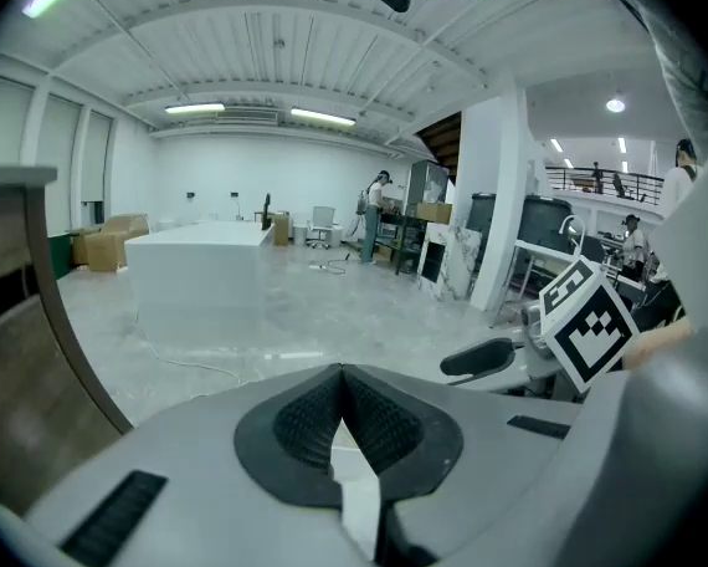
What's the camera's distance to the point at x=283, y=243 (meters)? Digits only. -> 3.97
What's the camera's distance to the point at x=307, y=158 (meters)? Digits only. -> 3.96
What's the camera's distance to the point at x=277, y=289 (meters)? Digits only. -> 1.74
